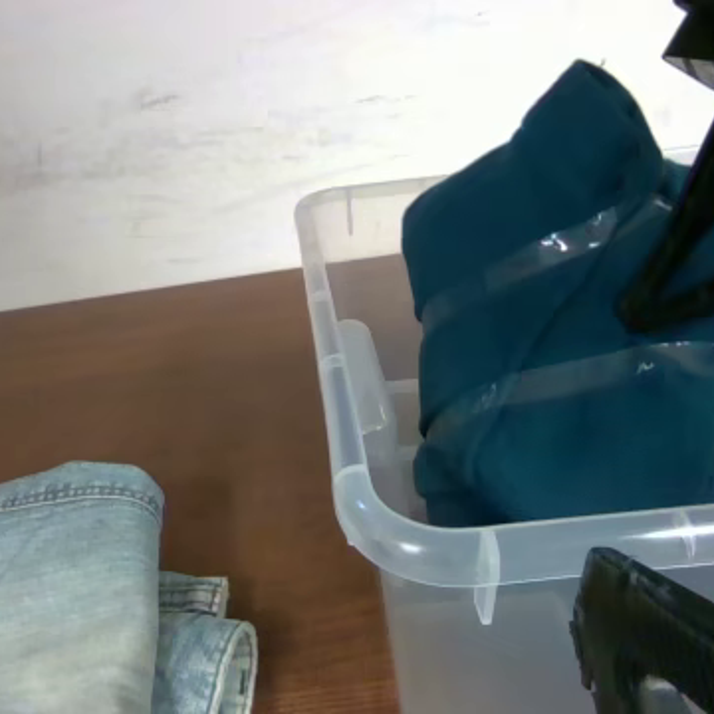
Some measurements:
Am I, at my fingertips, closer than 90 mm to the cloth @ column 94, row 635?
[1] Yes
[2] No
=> [2]
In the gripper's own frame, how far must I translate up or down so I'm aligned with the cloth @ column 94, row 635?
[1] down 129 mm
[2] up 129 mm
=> [1]
